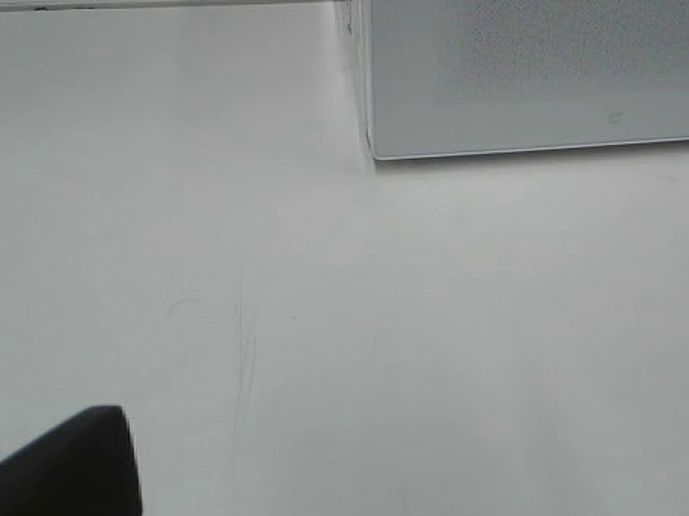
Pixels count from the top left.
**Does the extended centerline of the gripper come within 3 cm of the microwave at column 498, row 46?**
no

